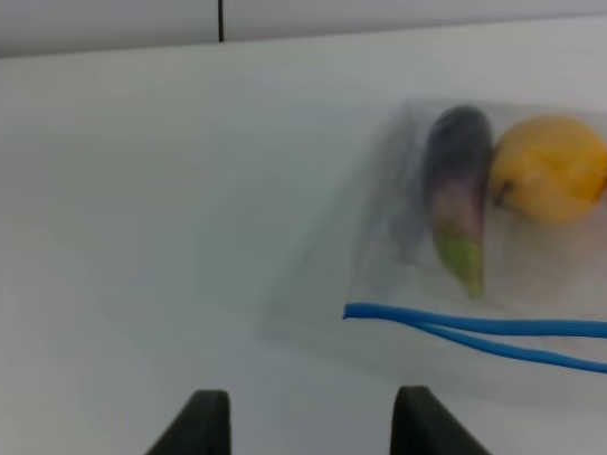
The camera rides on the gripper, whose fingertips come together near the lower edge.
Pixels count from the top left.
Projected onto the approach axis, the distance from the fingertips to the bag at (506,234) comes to twenty-eight centimetres.
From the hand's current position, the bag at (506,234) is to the right.
